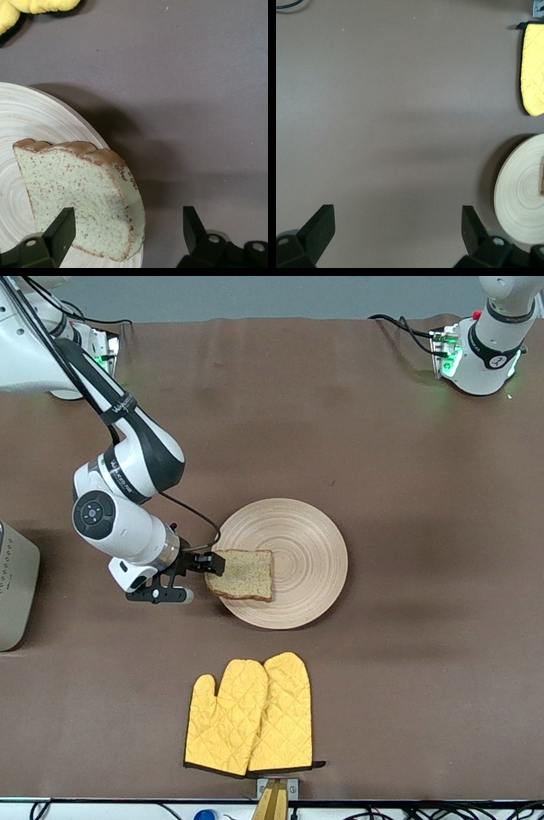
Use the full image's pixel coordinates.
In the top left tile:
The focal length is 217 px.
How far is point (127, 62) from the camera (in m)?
0.205
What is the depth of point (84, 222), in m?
0.180
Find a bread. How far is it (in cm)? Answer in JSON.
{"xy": [80, 189], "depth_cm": 16.9}
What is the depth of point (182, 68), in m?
0.193
